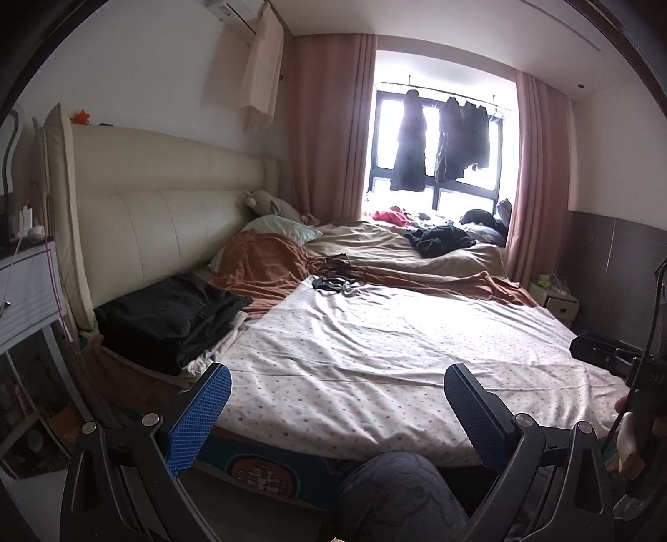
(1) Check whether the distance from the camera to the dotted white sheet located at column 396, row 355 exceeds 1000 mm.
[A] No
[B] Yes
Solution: [A]
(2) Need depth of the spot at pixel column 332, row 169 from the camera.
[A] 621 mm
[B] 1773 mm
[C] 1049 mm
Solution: [B]
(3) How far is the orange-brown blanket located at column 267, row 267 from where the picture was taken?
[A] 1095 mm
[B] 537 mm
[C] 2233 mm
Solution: [A]
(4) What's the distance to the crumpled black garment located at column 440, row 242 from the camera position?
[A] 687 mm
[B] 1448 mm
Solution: [B]
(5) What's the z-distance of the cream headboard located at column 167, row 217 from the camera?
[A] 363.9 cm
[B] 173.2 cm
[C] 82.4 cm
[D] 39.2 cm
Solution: [C]
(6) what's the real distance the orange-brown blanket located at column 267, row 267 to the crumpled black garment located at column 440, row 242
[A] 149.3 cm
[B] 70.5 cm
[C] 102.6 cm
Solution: [C]
